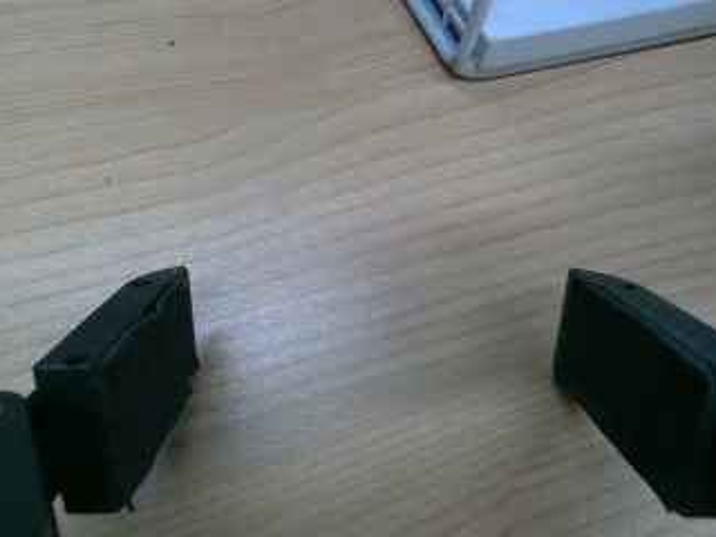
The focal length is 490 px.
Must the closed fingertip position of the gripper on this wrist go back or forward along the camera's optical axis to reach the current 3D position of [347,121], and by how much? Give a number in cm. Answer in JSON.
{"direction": "forward", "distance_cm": 2.4}

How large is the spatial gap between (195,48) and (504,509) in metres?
0.151

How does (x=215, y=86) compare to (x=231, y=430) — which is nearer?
(x=231, y=430)

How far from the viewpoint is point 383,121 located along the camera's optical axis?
0.139 meters

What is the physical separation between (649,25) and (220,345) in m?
0.153

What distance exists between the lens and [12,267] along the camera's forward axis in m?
0.110

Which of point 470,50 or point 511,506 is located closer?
point 511,506

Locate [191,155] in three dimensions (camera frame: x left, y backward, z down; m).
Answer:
(0.046, -0.129, -0.031)

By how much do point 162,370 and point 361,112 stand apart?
0.095 m

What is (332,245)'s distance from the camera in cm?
11.8

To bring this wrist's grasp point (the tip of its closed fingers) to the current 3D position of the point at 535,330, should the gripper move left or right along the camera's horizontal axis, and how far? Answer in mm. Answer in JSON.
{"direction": "right", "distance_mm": 37}

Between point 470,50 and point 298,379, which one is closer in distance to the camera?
point 298,379

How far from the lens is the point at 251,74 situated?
146mm

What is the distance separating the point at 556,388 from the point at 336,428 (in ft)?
0.154

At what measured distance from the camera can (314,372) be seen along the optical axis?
0.338ft

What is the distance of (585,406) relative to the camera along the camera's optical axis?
0.089m

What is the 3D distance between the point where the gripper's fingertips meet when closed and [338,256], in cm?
1.3

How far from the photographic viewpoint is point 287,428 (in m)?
0.097

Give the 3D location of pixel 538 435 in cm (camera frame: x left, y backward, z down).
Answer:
(-3.6, -10.0, 3.3)

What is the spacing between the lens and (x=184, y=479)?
9.1cm

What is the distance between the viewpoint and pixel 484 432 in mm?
99

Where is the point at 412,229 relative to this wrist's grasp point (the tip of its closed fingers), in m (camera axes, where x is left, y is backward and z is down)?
(-0.011, -0.008, -0.017)

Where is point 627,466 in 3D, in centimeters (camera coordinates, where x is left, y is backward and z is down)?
(-5.3, -9.9, 3.9)

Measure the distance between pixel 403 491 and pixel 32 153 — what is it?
0.419 feet

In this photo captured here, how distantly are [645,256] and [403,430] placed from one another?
0.243 feet
